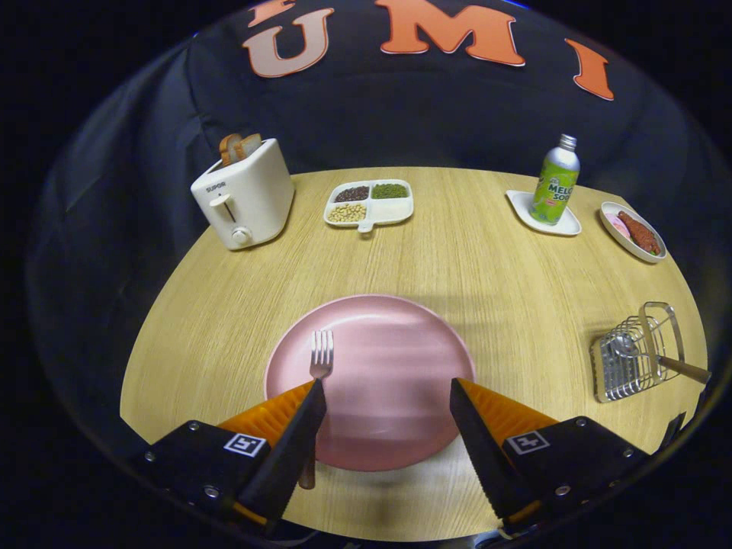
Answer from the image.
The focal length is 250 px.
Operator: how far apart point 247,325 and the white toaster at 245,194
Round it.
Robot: Somewhere around 22 cm.
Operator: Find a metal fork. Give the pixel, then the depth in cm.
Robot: 319,356, 25 cm
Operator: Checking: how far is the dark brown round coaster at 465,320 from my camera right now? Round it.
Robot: I can't spot any dark brown round coaster.
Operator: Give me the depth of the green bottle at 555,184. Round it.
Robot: Depth: 28 cm.
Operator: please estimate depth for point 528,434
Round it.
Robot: Roughly 6 cm.
